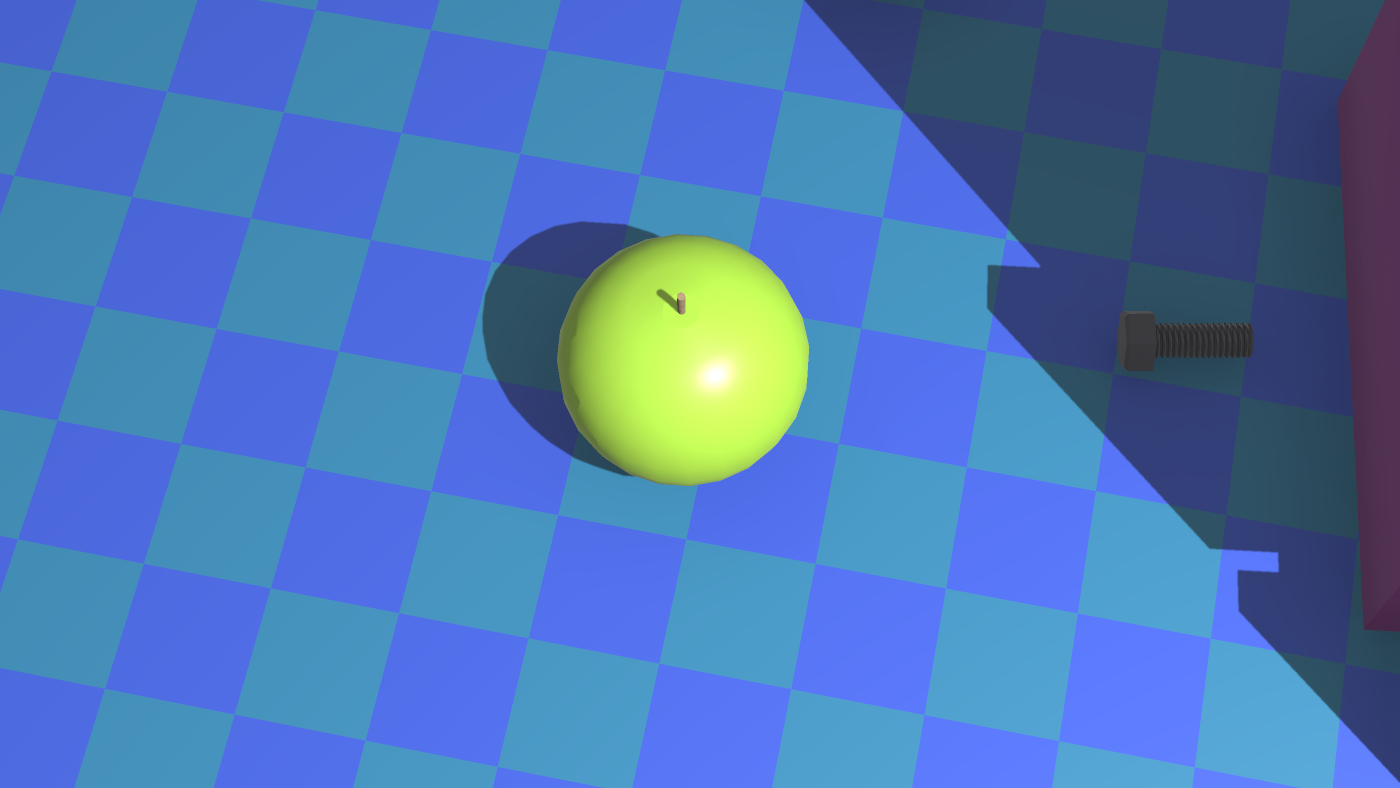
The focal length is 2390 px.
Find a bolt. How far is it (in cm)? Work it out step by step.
Pixel: (1177, 340)
Endpoints: (1117, 341), (1253, 341)
Size in pixels = 1253 − 1117 = 136 px
True size ≈ 4.5 cm
Depth = focal length × true size / size in pixels = 2390 × 4.5 / 136 = 79.1 cm
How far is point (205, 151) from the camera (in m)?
0.825
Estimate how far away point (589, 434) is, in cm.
74.0
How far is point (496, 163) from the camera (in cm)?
82.2
